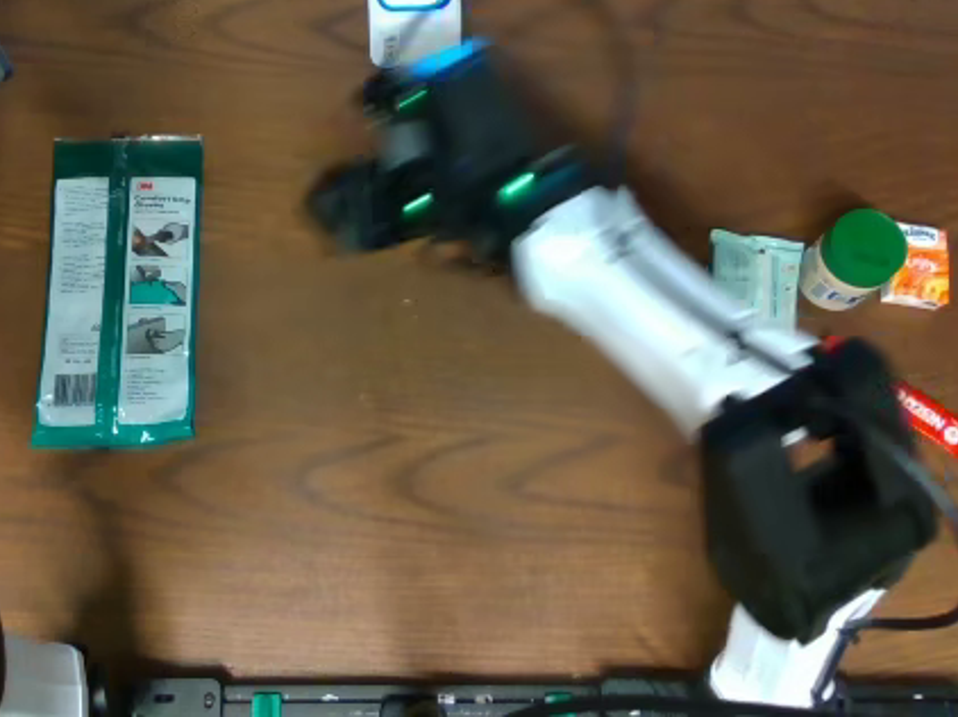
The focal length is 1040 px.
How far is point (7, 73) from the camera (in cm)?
57.4
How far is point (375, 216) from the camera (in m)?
0.769
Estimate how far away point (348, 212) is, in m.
0.779
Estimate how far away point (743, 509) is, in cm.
46.9
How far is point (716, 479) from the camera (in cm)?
48.0
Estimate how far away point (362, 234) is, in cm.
76.3
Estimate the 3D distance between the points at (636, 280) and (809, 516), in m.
0.147
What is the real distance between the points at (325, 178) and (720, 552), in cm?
38.9
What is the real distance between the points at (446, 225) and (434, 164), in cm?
5.0
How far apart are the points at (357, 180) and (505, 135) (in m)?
0.132
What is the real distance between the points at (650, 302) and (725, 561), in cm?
13.5
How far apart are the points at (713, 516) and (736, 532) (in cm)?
1.7
